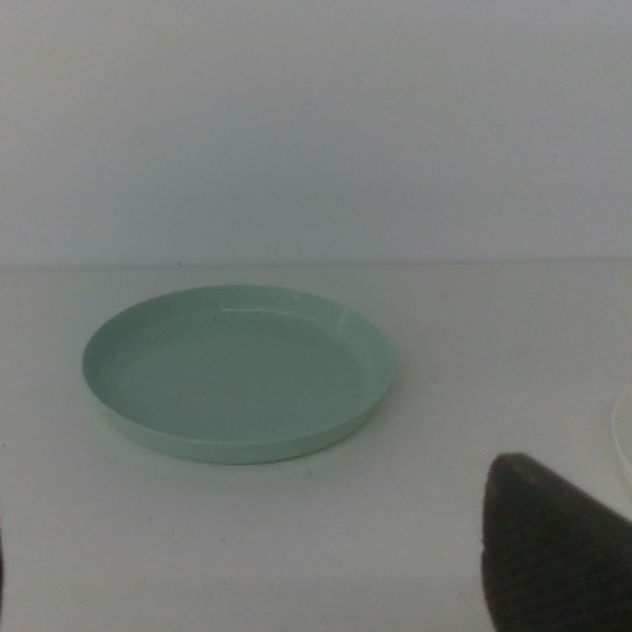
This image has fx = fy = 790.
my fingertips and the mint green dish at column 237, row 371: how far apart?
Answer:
364 millimeters
